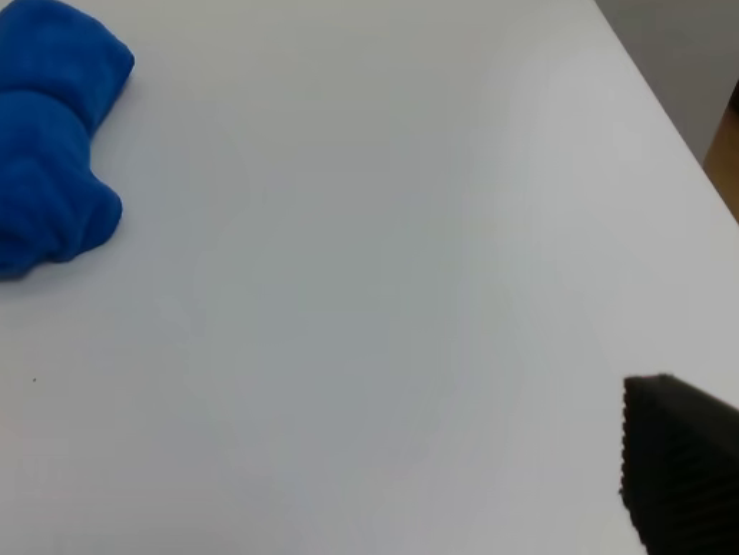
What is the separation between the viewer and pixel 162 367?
356 millimetres

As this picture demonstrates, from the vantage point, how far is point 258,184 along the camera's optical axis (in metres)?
0.41

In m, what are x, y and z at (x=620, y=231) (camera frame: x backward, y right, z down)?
(-0.378, 0.111, -0.020)

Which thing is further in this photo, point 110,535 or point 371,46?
point 371,46

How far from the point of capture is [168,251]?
1.283ft

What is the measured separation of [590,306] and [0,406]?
0.24 m

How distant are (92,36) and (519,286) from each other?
0.24 meters

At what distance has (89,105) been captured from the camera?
0.41 meters

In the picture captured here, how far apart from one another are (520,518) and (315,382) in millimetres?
94

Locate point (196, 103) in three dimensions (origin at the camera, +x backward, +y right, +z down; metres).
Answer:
(-0.452, -0.090, -0.090)

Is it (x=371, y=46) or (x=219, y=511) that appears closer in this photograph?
(x=219, y=511)

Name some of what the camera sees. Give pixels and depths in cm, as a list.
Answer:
- rolled blue towel [29, 197]: 36.2 cm

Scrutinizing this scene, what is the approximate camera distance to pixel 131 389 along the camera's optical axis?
35.1 centimetres

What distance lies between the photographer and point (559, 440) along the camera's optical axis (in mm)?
320

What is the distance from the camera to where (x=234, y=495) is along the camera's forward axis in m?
0.32

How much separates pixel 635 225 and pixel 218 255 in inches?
7.30

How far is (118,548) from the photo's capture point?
1.018 ft
